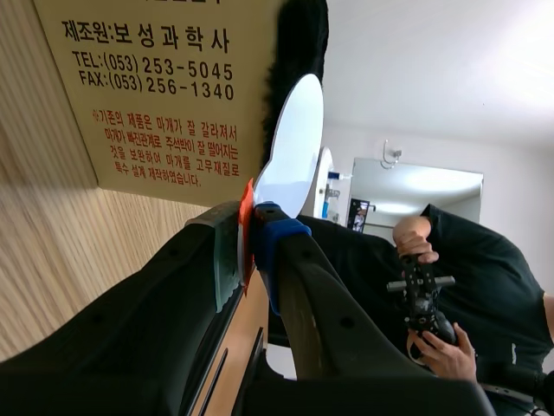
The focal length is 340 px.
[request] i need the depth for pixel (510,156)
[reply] Around 228.9 cm.
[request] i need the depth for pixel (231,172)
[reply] Around 15.6 cm.
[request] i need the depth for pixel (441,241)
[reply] Around 90.3 cm.
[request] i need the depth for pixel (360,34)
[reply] Around 149.1 cm.
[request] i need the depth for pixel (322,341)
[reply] Around 6.3 cm.
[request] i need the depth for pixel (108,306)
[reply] Around 6.6 cm.
